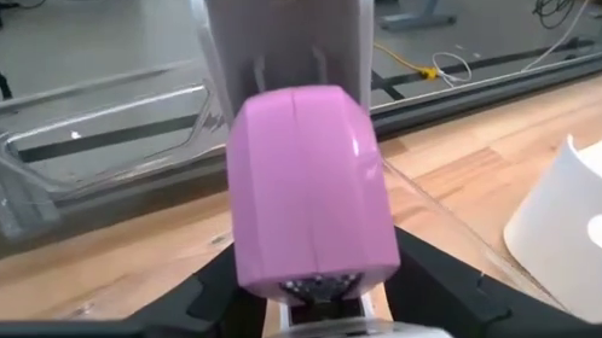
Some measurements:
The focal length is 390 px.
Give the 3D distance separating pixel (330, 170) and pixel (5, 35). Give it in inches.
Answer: Straight line: 84.5 in.
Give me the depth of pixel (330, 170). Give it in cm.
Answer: About 6.3 cm.
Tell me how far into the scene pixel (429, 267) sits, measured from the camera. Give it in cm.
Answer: Estimated at 7.9 cm.
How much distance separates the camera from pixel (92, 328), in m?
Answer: Depth: 0.035 m.
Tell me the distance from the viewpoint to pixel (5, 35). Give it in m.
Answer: Close to 1.674 m.
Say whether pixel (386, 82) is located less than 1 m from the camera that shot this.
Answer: No.
